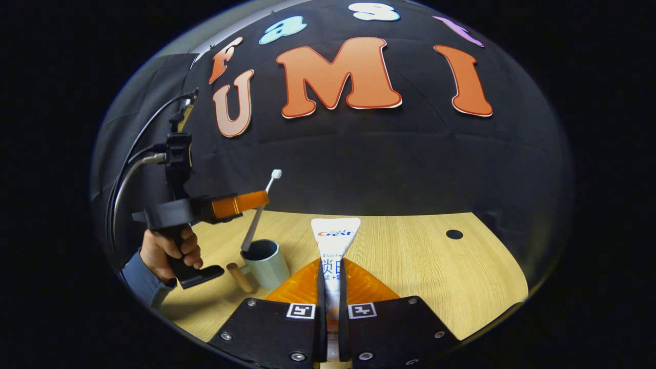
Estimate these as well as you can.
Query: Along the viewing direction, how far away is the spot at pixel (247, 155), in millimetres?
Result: ~559 millimetres
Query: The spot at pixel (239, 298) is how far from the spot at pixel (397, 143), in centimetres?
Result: ~53.3 centimetres
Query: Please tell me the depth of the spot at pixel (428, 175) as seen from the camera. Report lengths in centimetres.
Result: ~40.0 centimetres
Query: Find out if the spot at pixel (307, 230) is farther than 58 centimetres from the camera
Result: no
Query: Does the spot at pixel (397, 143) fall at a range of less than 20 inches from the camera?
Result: yes
